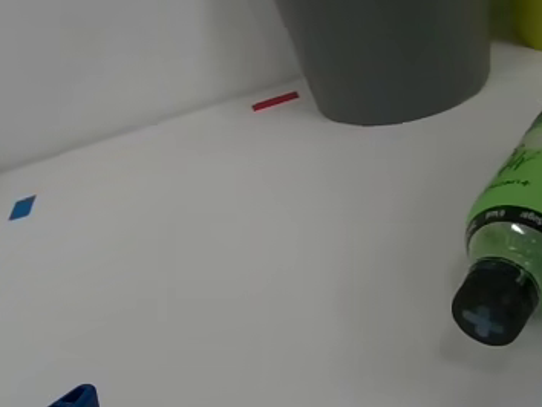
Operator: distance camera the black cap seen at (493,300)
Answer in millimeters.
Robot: Around 239 millimeters.
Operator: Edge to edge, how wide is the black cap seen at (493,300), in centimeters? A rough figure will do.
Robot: Close to 3 centimeters.
